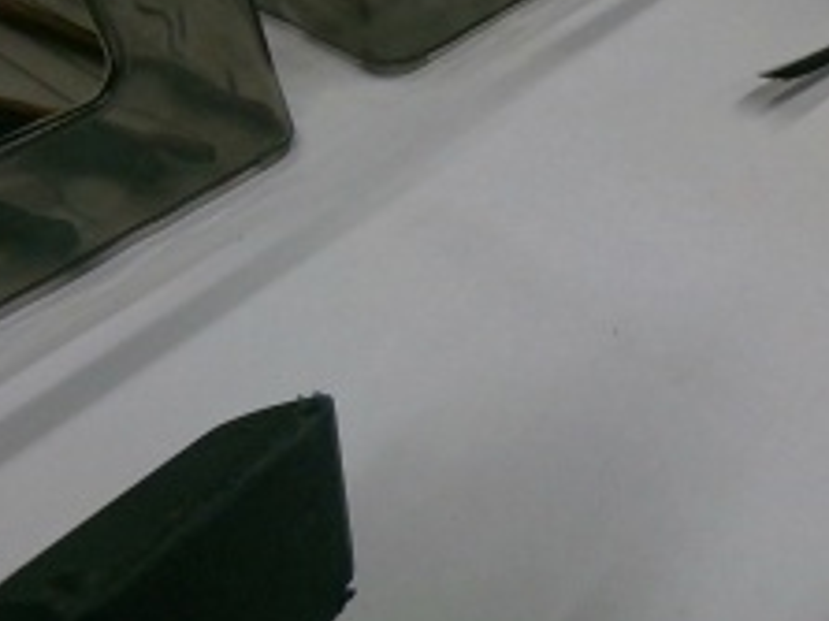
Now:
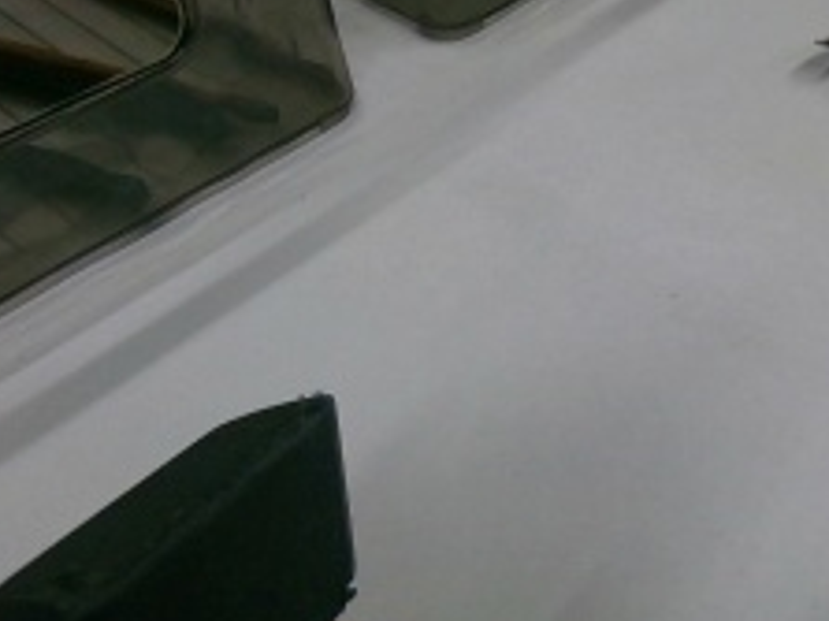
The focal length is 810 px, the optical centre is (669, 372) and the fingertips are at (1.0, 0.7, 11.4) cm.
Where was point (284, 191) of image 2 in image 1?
[221, 231]
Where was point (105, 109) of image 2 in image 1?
[34, 151]
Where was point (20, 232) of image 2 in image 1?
out of view
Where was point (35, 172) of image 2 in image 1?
out of view
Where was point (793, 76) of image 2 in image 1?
[737, 108]
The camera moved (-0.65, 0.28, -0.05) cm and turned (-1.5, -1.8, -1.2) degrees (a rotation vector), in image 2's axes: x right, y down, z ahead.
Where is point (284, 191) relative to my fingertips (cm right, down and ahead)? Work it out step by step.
Same point in image 1: (221, 231)
Lens distortion: small
With the camera's turn undone = (221, 231) rotated by (1.5, 1.8, 1.2) degrees = (255, 203)
Parallax in x = 255 - 284 = -29 px
Pixels from centre = 255 - 669 = -414 px
Depth = (focal length * move right - pixels from centre * move ahead) / parallax = (810 * (-0.65) - (-414) * (-0.05)) / (-29) = (-526.5 - 20.7) / (-29) = -547.2 / (-29) = 18.9 cm
Right of the camera = (x - centre x) * depth / focal length = (284 - 669) * 18.9 / 810 = -9.0 cm
Down from the camera = (y - centre y) * depth / focal length = (191 - 372) * 18.9 / 810 = -4.2 cm
From the fingertips = (right, down, depth) - fingertips = (-9.0, -4.2, 18.9) - (1.0, 0.7, 11.4) = (-10.0, -4.9, 7.5) cm
Is that point where the fingertips would close? no
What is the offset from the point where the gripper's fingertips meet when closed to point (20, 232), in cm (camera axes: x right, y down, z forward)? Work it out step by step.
Same point in image 1: out of view, so can't triangulate
Estimated depth ≈ 15.3 cm
Right of the camera ≈ -12.4 cm
Down from the camera ≈ -2.7 cm
From the fingertips = (right, down, depth) - fingertips = (-12.4, -2.7, 15.3) - (1.0, 0.7, 11.4) = (-13.4, -3.4, 3.9) cm
Is that point where the fingertips would close? no
